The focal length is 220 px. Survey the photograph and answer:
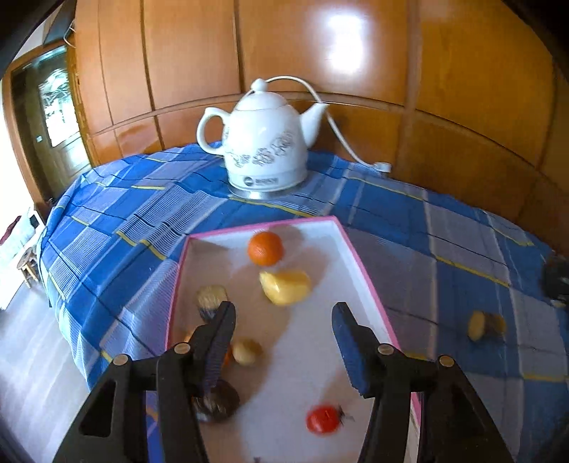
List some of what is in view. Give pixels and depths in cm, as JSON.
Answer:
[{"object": "small red fruit", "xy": [322, 419], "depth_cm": 11.6}, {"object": "small tan fruit", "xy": [246, 351], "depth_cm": 15.9}, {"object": "white ceramic kettle", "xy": [263, 142], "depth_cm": 29.7}, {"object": "pale bristly fruit", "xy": [212, 297], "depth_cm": 19.4}, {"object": "dark brown fruit", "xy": [216, 402], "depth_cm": 12.5}, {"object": "yellow fruit", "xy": [285, 286], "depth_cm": 19.9}]

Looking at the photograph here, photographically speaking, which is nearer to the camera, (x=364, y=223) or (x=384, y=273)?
(x=384, y=273)

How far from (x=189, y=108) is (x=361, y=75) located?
48.6 centimetres

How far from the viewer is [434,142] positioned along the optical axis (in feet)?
1.105

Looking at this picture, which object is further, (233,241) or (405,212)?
(405,212)

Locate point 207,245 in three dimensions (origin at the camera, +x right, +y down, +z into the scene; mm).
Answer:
(-94, -4, 261)

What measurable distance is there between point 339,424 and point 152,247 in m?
0.305

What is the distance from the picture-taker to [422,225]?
30.1 centimetres

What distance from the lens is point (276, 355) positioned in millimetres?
175

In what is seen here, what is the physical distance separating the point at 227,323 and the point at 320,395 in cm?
11.2

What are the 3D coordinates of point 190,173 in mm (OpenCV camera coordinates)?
(-197, -160, 418)

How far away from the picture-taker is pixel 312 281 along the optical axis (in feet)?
0.759

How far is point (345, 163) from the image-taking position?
45.5 cm

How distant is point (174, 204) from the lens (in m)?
0.352

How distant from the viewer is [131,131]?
64.8 cm

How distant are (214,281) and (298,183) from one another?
0.750ft

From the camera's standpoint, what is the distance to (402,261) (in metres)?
0.250

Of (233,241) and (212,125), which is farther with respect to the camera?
(212,125)
